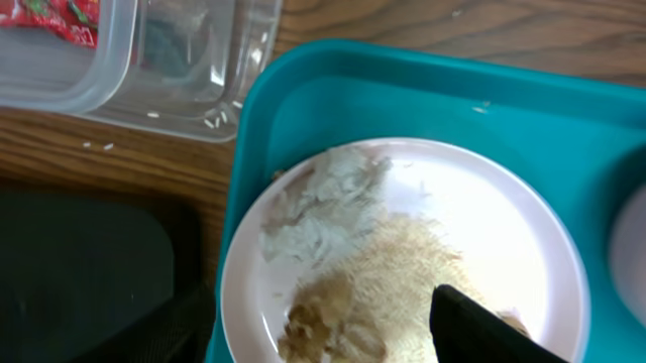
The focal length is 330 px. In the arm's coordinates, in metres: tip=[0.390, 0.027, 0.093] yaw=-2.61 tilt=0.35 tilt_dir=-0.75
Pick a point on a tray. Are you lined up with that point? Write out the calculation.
Tray: at (346, 91)
Where the gripper would land: (339, 222)
Gap right in the picture: about 0.003 m
Gap up in the picture: about 0.072 m
Picture right, in the arm's axes = (cos(yaw), sin(yaw)) = (cos(-2.61), sin(-2.61)) = (-0.862, -0.507)
Picture up, in the arm's axes = (-sin(yaw), cos(yaw)) = (0.507, -0.862)
Move = gap right * picture right + gap up * picture up = 0.003 * (-0.862, -0.507) + 0.072 * (0.507, -0.862) = (0.034, -0.064) m
Target = tip + move = (0.390, 0.027) + (0.034, -0.064) = (0.424, -0.037) m
Distance to move = sqrt(0.034^2 + (-0.064)^2) = 0.072 m
Lined up (within 0.02 m)? 0.072 >= 0.02, so no
